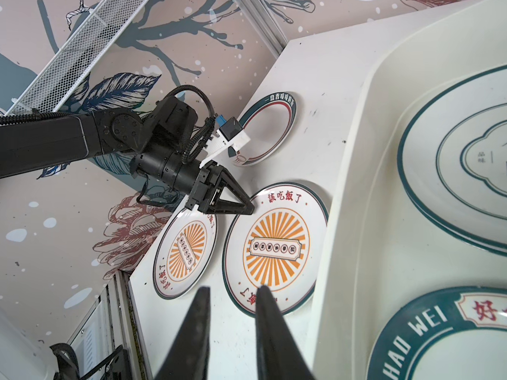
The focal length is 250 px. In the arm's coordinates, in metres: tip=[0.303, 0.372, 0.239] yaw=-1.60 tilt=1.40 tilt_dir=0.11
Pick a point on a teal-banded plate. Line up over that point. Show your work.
Teal-banded plate: pixel (495, 147)
Spot straight below the gripper: below the image
Error right in the image ≈ 0.162 m
Error up in the image ≈ 0.141 m
Image right, in the arm's axes = (cos(yaw), sin(yaw)) = (cos(-1.60), sin(-1.60)) = (-0.029, -1.000)
Image up, in the arm's axes = (-sin(yaw), cos(yaw)) = (1.000, -0.029)
Move = error right × image right + error up × image up = 0.162 × (-0.029, -1.000) + 0.141 × (1.000, -0.029) = (0.136, -0.166) m
New position = tip + move = (0.303, 0.372) + (0.136, -0.166) = (0.439, 0.206) m
Length of the move = √(0.136² + (-0.166)²) = 0.215 m
Lined up before moving (within 0.02 m)? 0.215 ≥ 0.02, so no
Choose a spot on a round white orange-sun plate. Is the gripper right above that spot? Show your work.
Round white orange-sun plate: pixel (274, 240)
Spot straight below the gripper: below the image
Error right in the image ≈ -0.097 m
Error up in the image ≈ 0.169 m
Image right, in the arm's axes = (cos(yaw), sin(yaw)) = (cos(-1.60), sin(-1.60)) = (-0.029, -1.000)
Image up, in the arm's axes = (-sin(yaw), cos(yaw)) = (1.000, -0.029)
Move = error right × image right + error up × image up = -0.097 × (-0.029, -1.000) + 0.169 × (1.000, -0.029) = (0.172, 0.092) m
New position = tip + move = (0.303, 0.372) + (0.172, 0.092) = (0.475, 0.464) m
Length of the move = √(0.172² + 0.092²) = 0.195 m
Lined up (within 0.02 m)? 0.195 ≥ 0.02, so no
